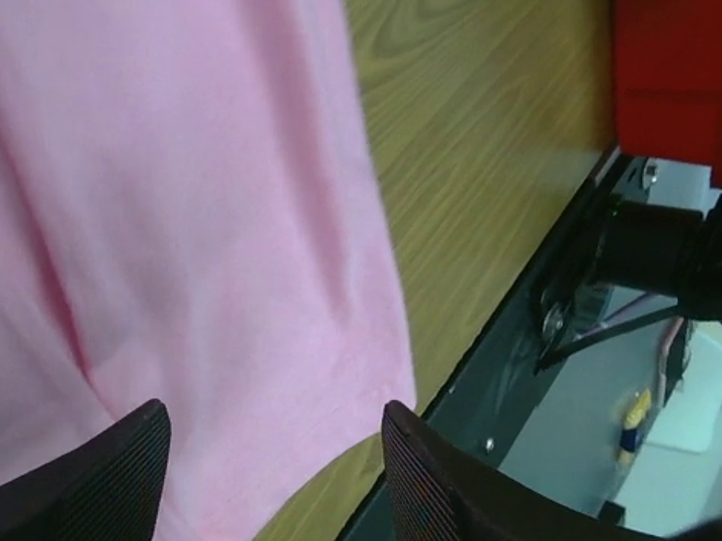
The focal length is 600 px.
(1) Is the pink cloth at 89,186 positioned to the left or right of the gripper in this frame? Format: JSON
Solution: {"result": "left"}
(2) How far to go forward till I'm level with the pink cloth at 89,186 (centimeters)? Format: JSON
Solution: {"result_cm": 5}
